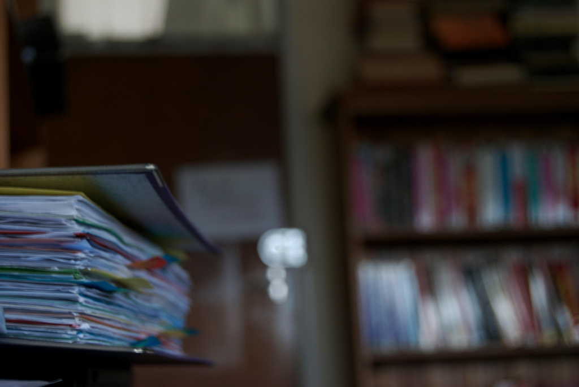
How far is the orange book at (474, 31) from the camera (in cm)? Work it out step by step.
Opposite edges: (431, 33), (508, 33)
Physical size: about 27.4 cm
Size in pixels = 508 - 431 = 77 px
Focal length: about 570 px
Distance = focal length * physical size / size in pixels = 570 * 27.4 / 77 = 202.8 cm
